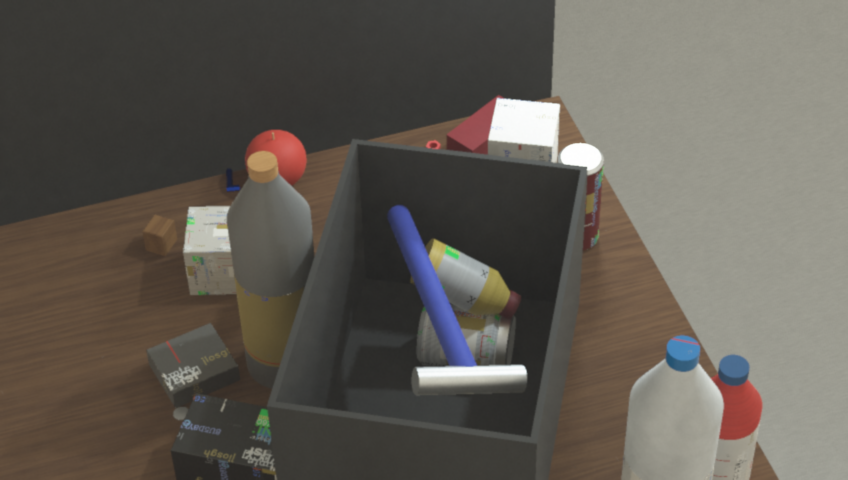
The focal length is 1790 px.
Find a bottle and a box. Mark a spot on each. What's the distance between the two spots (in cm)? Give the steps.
Bottle: at (268, 262), depth ≈ 185.1 cm
Box: at (193, 365), depth ≈ 199.4 cm
Difference in the image plane ≈ 15.1 cm
Depth difference = 199.4 - 185.1 = 14.3 cm
Total distance = √(difference in the image plane² + depth difference²) = √(15.1² + 14.3²) = 20.8 cm
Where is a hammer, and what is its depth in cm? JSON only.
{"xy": [447, 328], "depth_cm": 179.7}
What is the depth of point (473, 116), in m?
2.26
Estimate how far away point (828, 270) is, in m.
3.16
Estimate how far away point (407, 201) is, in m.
2.01
